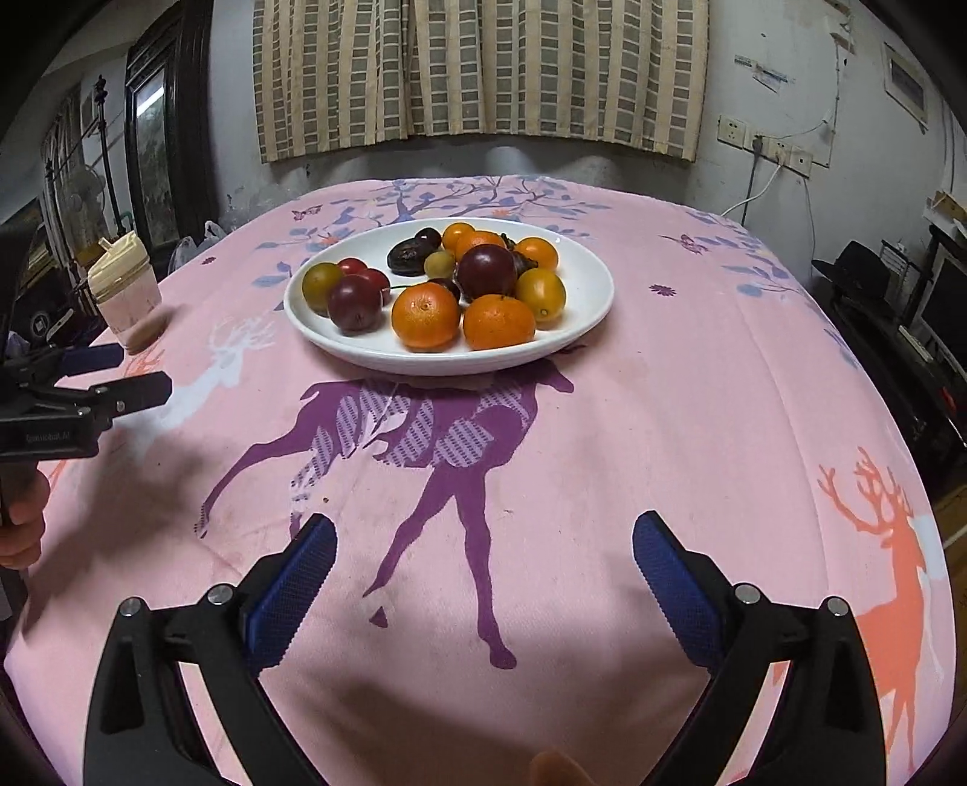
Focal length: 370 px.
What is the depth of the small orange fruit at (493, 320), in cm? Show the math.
Actual size ≈ 4.1 cm
Opposite edges: (463, 323), (533, 318)
Size in the image = √((533 - 463)² + (323 - 318)²) = 70 px
Depth = focal length × actual size / size in the image = 370 × 4.1 / 70 = 21.7 cm
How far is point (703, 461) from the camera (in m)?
0.171
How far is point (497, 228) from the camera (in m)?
0.353
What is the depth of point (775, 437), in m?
0.177
